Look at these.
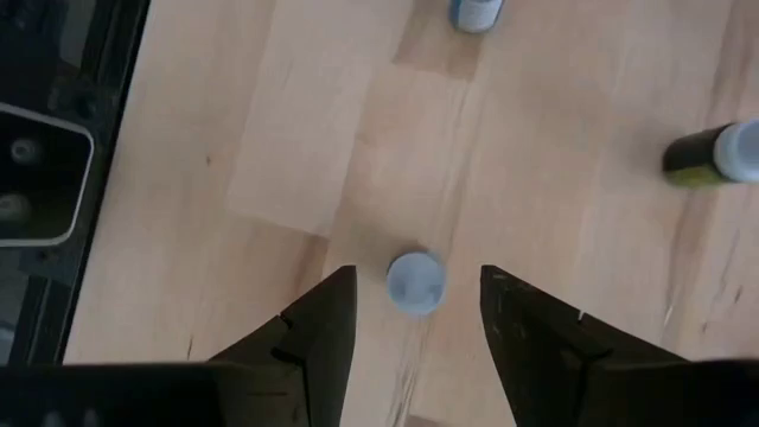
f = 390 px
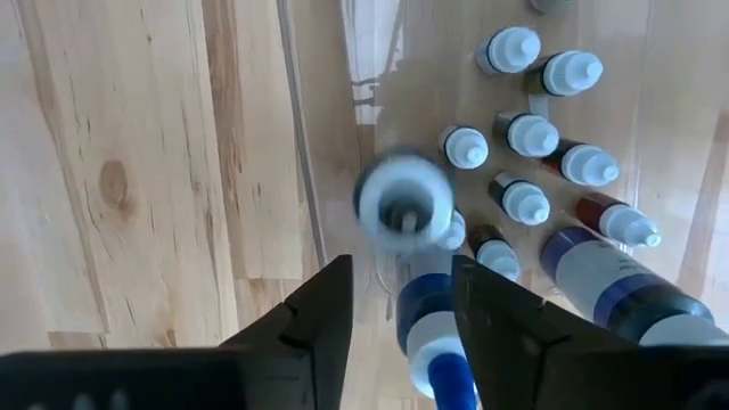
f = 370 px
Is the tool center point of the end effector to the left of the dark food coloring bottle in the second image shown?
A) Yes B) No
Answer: A
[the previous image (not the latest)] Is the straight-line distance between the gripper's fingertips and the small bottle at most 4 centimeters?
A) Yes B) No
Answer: B
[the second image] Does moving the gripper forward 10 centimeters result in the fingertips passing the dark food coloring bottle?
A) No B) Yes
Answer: B
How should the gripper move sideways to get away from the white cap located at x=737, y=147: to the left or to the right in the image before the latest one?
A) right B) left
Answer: B
